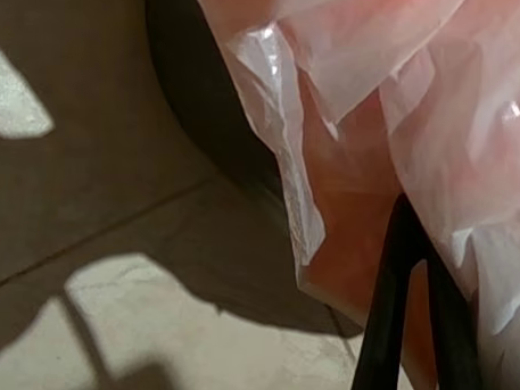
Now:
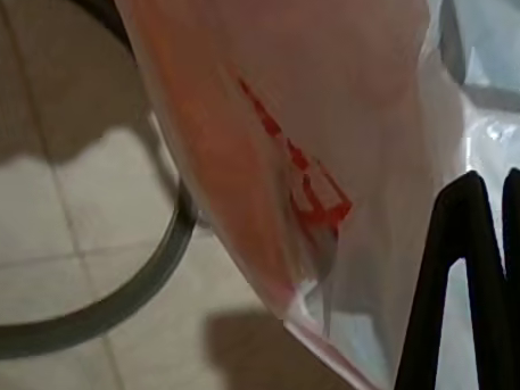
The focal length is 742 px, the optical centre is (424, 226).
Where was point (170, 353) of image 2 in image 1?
out of view
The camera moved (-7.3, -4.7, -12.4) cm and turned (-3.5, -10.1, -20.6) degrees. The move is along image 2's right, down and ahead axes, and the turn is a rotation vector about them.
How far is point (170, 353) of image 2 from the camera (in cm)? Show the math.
Match in image 1: out of view, so can't triangulate
Depth: about 51.6 cm
